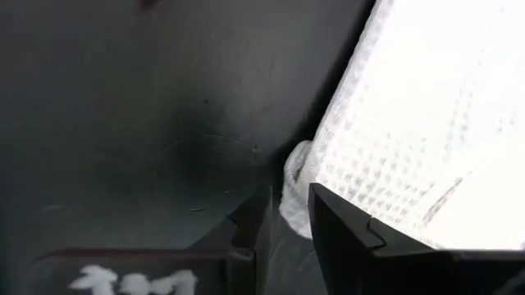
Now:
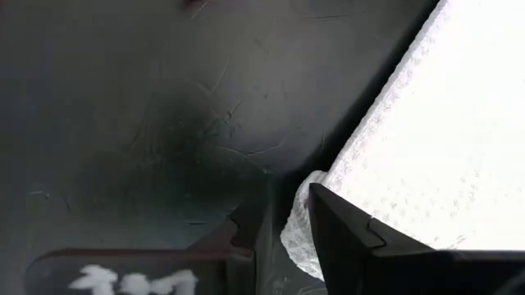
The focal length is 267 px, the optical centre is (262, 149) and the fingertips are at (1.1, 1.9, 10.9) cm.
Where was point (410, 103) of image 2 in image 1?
[380, 66]
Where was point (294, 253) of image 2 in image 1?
[293, 222]
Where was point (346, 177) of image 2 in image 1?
[330, 142]
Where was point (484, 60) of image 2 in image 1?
out of view
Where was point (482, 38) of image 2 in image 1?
out of view
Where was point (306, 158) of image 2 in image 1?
[291, 132]
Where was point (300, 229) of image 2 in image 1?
[293, 198]
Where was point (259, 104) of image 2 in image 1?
[237, 88]
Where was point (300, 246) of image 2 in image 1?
[297, 214]
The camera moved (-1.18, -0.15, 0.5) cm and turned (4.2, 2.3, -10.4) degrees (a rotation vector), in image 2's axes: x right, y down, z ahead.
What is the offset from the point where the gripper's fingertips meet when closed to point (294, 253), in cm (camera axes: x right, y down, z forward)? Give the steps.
Match in image 1: (293, 222)
Lens distortion: small
With the camera's turn undone = (293, 222) rotated by (-4.2, -2.3, 10.4) degrees = (267, 247)
Disparity in x = 267 - 294 = -27 px
Pixels from centre = 267 - 262 = 5 px
Depth = (focal length × move right - pixels from centre × move ahead) / disparity = (267 × (-1.18) - 5 × 0.5) / (-27) = (-315.06 - 2.5) / (-27) = -317.56 / (-27) = 11.8 cm
Right of the camera = (x - centre x) × depth / focal length = (294 - 262) × 11.8 / 267 = 1.4 cm
Down from the camera = (y - centre y) × depth / focal length = (253 - 149) × 11.8 / 267 = 4.6 cm
Offset = (right, down, depth) - fingertips = (1.4, 4.6, 11.8) - (1.1, 1.9, 10.9) = (0.3, 2.7, 0.9) cm
Is that point where the fingertips would close? no
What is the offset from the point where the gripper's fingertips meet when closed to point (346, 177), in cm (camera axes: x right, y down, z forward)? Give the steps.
Match in image 1: (330, 142)
Lens distortion: small
With the camera's turn undone = (330, 142) rotated by (-4.2, -2.3, 10.4) degrees = (317, 173)
Disparity in x = 317 - 346 = -29 px
Pixels from centre = 317 - 262 = 55 px
Depth = (focal length × move right - pixels from centre × move ahead) / disparity = (267 × (-1.18) - 55 × 0.5) / (-29) = (-315.06 - 27.5) / (-29) = -342.56 / (-29) = 11.8 cm
Right of the camera = (x - centre x) × depth / focal length = (346 - 262) × 11.8 / 267 = 3.7 cm
Down from the camera = (y - centre y) × depth / focal length = (177 - 149) × 11.8 / 267 = 1.2 cm
Offset = (right, down, depth) - fingertips = (3.7, 1.2, 11.8) - (1.1, 1.9, 10.9) = (2.6, -0.7, 0.9) cm
Is that point where the fingertips would close? maybe
